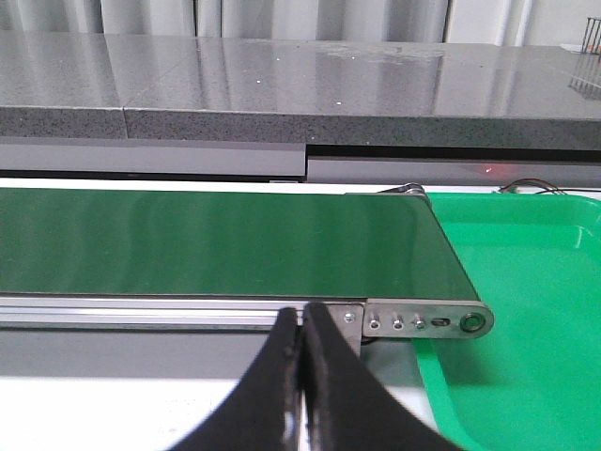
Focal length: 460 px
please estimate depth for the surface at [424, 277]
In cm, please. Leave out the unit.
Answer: 31.3
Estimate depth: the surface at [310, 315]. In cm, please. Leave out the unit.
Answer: 10.5
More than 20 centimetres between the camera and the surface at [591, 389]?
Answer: yes
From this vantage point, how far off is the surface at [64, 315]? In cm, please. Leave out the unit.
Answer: 29.2
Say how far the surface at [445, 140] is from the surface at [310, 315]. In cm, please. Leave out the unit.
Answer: 51.0
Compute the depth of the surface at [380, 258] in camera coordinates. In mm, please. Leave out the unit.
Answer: 331
